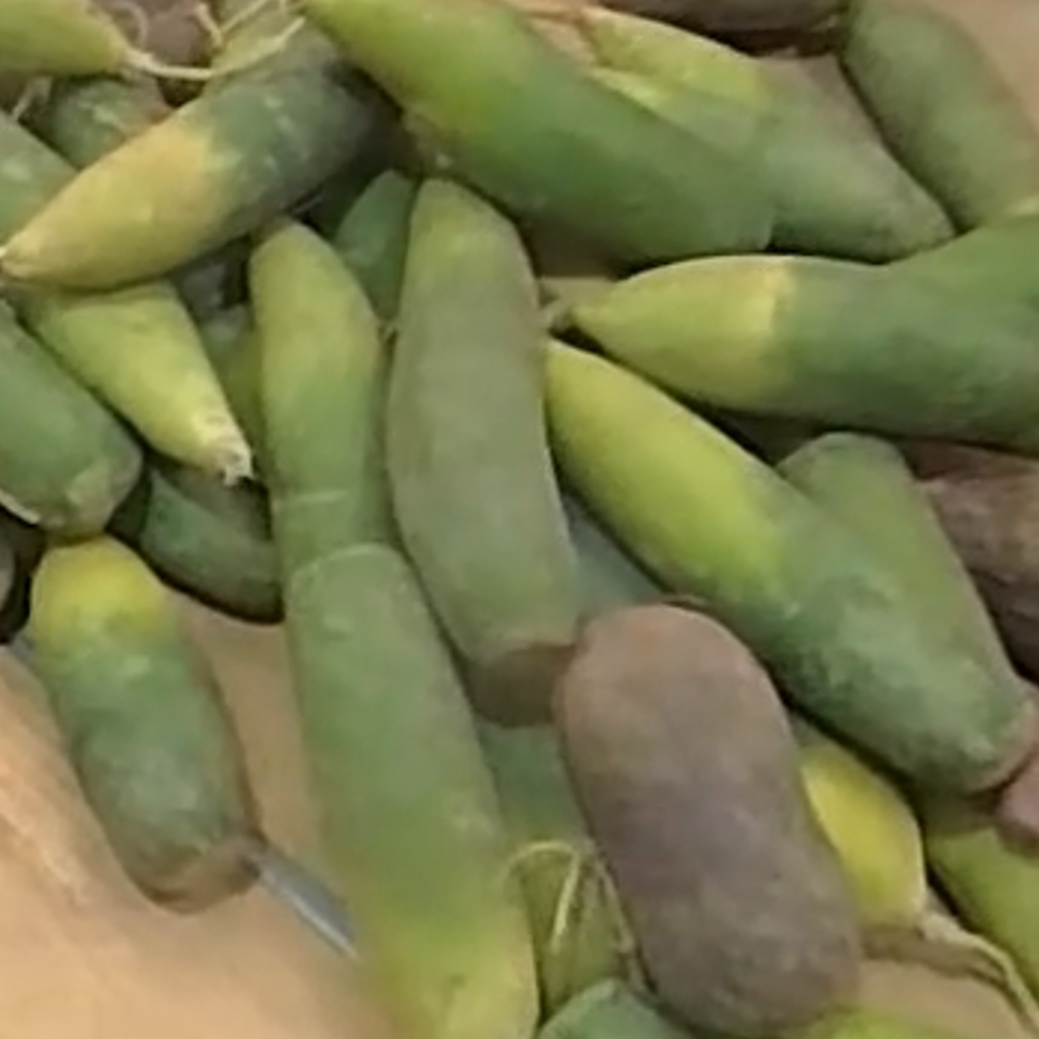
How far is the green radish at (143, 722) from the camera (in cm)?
65.5
